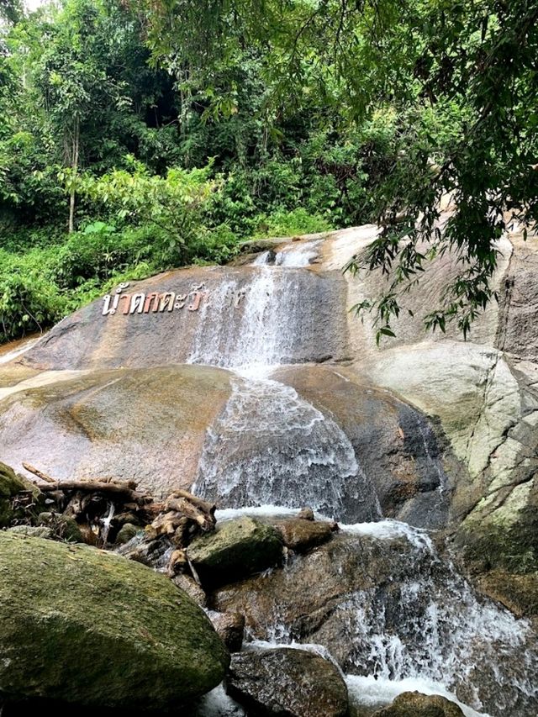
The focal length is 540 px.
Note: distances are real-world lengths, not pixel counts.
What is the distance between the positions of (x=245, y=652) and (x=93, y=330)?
9612 millimetres

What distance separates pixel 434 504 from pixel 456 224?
3.80m

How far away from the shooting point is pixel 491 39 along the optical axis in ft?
10.9

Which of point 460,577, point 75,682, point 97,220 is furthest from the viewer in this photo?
point 97,220

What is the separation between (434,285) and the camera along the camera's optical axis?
1033 cm

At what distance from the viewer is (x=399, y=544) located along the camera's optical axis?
533 cm

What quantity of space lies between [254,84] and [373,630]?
61.8ft

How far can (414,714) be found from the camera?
3.19 meters

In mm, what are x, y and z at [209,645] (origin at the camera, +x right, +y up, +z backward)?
(-350, -1693, -3174)

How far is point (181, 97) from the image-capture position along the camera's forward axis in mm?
21750

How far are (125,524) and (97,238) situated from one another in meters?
13.3

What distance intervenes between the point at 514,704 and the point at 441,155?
3917mm

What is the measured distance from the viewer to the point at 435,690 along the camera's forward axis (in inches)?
151

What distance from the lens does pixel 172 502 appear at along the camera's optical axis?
18.4 ft

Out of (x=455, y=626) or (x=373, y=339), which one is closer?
(x=455, y=626)

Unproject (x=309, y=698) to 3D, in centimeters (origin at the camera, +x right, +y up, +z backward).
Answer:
(25, -213, -336)

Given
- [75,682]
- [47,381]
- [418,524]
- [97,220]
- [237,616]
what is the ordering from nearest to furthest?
[75,682]
[237,616]
[418,524]
[47,381]
[97,220]

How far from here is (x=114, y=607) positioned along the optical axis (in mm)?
2840

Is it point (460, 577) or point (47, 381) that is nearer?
point (460, 577)

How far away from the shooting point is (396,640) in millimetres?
4238

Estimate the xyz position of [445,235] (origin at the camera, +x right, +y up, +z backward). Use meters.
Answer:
(1.16, 0.81, -3.53)

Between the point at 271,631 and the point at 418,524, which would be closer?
the point at 271,631

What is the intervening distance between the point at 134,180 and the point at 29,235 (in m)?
8.76
